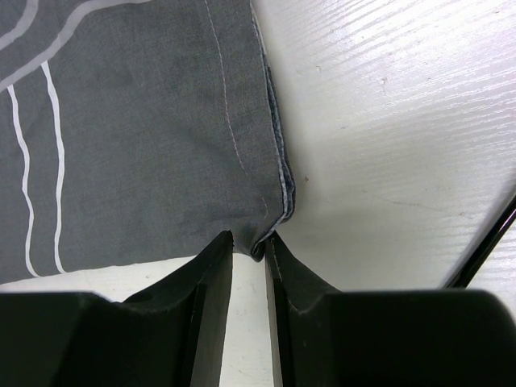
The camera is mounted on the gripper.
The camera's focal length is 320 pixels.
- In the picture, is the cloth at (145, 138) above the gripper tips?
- yes
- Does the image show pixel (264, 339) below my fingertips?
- yes
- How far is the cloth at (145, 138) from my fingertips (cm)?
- 9.5 cm
